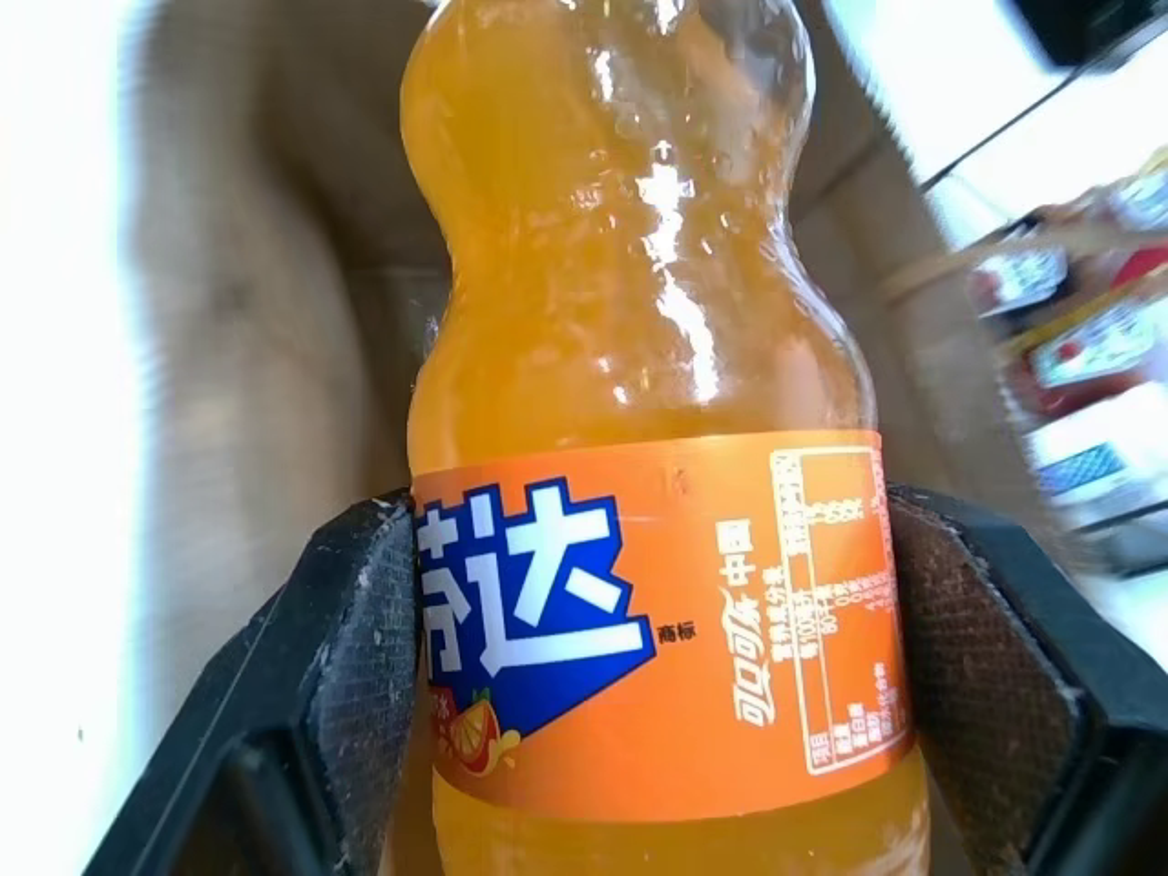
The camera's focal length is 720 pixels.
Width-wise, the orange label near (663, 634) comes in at 0.04 m.
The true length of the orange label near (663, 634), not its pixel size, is 0.05 m.
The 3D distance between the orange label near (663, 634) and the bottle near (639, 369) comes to 0.03 m.
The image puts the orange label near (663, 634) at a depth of 0.07 m.
